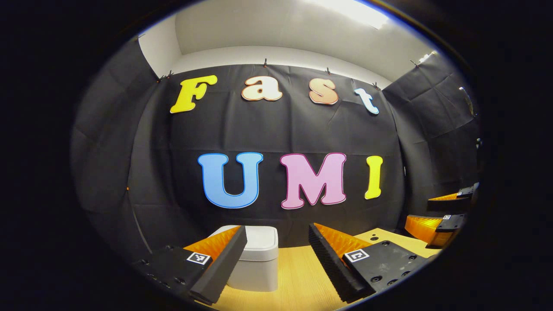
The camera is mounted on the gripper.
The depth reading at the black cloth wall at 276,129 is 68 cm.
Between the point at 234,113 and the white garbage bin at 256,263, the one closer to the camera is the white garbage bin at 256,263.
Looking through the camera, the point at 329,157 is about 68 cm away.
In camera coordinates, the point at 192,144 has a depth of 64 cm.
